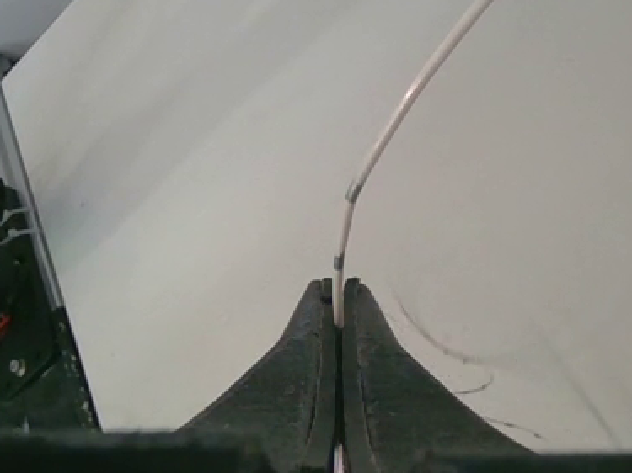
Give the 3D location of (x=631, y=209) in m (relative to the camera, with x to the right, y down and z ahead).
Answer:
(0.162, -0.014, 0.365)

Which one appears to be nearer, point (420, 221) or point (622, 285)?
point (622, 285)

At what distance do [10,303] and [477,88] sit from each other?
42.8 cm

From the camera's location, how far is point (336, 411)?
85 millimetres

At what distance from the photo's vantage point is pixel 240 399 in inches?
3.47

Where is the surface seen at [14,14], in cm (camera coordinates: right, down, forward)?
(-32.9, -24.4, 79.9)

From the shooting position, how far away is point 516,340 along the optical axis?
0.382m

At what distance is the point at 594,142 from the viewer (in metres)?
0.387

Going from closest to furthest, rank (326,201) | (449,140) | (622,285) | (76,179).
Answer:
(622,285) < (449,140) < (326,201) < (76,179)

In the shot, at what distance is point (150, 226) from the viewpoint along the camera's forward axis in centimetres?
57.4

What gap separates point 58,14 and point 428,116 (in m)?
0.542

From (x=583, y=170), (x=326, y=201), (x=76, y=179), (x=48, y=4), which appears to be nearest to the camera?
(x=583, y=170)

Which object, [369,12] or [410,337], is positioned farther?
[369,12]

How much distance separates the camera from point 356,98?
1.608 ft

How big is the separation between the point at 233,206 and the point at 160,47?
19.1 centimetres

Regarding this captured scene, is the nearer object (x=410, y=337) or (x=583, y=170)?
(x=583, y=170)

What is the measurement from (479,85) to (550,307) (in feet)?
0.477

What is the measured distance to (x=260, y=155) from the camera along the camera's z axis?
527 mm

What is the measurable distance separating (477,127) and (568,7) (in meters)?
0.088

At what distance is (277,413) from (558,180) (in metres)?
0.342

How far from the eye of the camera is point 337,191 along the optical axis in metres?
0.478

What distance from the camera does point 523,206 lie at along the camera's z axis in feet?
1.313

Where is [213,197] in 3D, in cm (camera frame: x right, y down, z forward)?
(-7.5, -2.9, 54.2)
